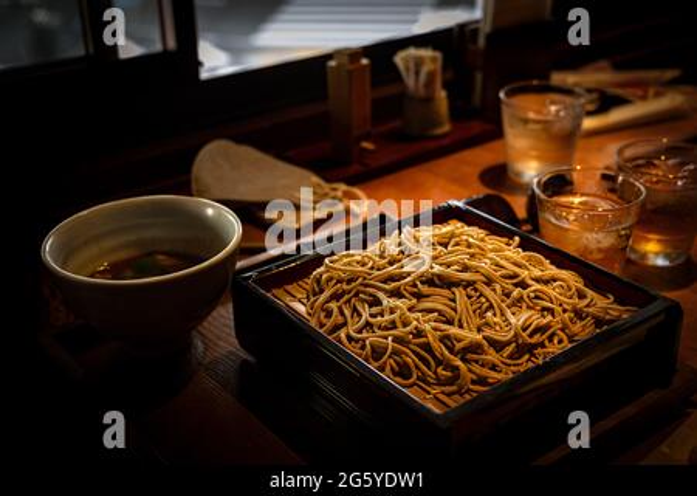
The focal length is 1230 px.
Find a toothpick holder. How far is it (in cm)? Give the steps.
Pixel: (426, 115)
Endpoints: (405, 117), (449, 113)
Size in the image = √((449 − 405)² + (117 − 113)²) = 44 px
Physical size ≈ 4.3 cm
Distance from the camera = focal length × physical size ÷ size in the image = 1230 × 4.3 ÷ 44 = 120.2 cm
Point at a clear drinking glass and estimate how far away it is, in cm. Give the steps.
Pixel: (589, 213)
Endpoints: (535, 183), (629, 234)
Size in the image = √((629 − 535)² + (234 − 183)²) = 107 px
Physical size ≈ 7.8 cm
Distance from the camera = focal length × physical size ÷ size in the image = 1230 × 7.8 ÷ 107 = 89.7 cm
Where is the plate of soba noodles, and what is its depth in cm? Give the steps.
Pixel: (451, 316)
Endpoints: (234, 307), (677, 323)
Size in the image = √((677 − 234)² + (323 − 307)²) = 443 px
Physical size ≈ 28.1 cm
Distance from the camera = focal length × physical size ÷ size in the image = 1230 × 28.1 ÷ 443 = 78.0 cm
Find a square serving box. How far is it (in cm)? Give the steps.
Pixel: (493, 406)
Endpoints: (242, 344), (676, 360)
Size in the image = √((676 − 242)² + (360 − 344)²) = 434 px
Physical size ≈ 26.3 cm
Distance from the camera = focal length × physical size ÷ size in the image = 1230 × 26.3 ÷ 434 = 74.5 cm
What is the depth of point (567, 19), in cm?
150.2
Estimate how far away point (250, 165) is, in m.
1.07
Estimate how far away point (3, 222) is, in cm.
101.2
